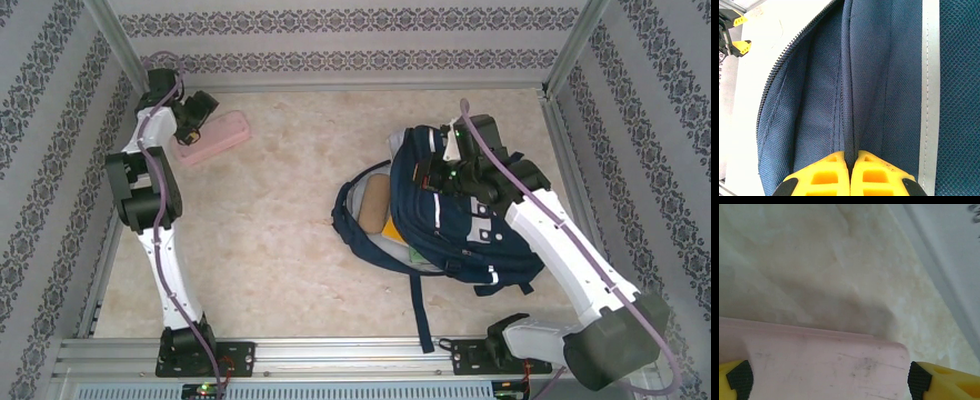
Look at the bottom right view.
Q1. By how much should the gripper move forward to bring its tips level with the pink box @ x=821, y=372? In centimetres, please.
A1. Projected onto the approach axis, the distance from the fingertips to the pink box @ x=821, y=372 comes to 1.6 centimetres.

